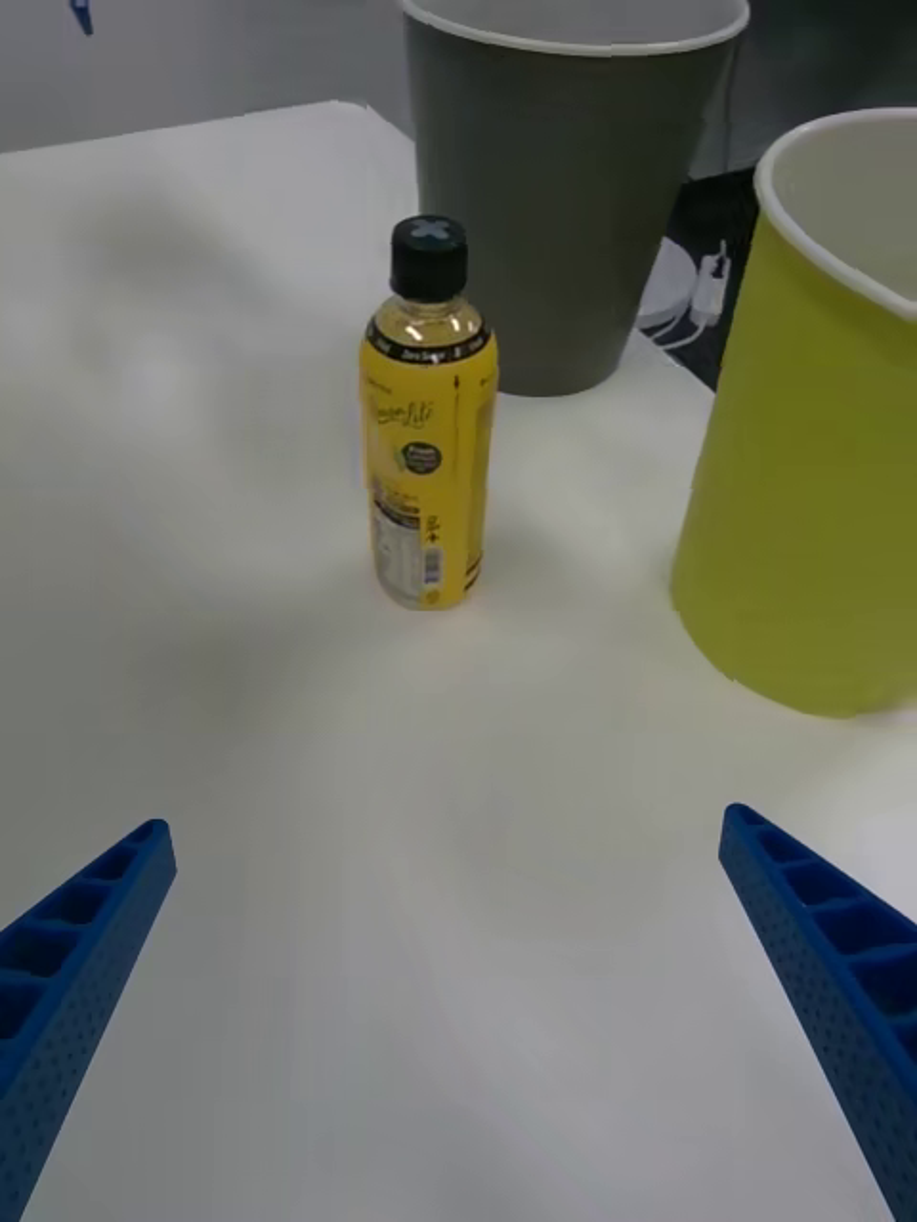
Q1. closer to camera: the bottle at pixel column 428, row 421 or the green bin at pixel column 814, row 421? Reply in plain English.
A1. Closer: the green bin

Q2. What would you say the width of the bottle at pixel column 428, row 421 is? Roughly is fine. Reply in plain English.
A2. Just about 6 cm.

Q3. What distance is the gray bin at pixel column 564, row 182 from the camera at? Roughly is fine. Reply in plain English.
A3. It's 43 cm away.

